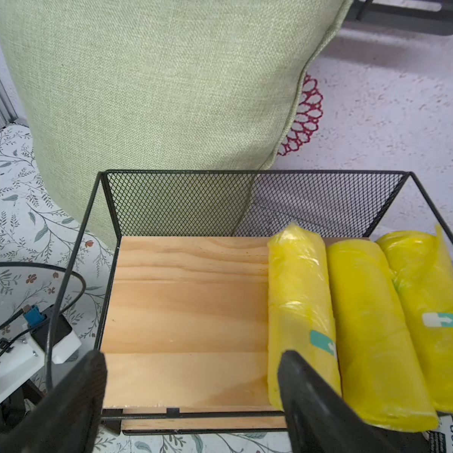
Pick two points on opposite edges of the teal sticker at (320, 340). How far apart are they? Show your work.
Actual size ≈ 1.9 cm
Opposite edges: (310, 335), (335, 348)
Size in pixels = √((335 − 310)² + (348 − 335)²) = 28 px
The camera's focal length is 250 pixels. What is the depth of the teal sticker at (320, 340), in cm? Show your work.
Distance from the camera = focal length × actual size ÷ size in pixels = 250 × 1.9 ÷ 28 = 17.0 cm
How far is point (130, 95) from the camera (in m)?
0.257
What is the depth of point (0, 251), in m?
0.468
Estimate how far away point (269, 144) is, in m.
0.267
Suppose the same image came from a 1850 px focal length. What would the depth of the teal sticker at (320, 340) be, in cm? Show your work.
Distance from the camera = focal length × actual size ÷ size in pixels = 1850 × 1.9 ÷ 28 = 125.5 cm
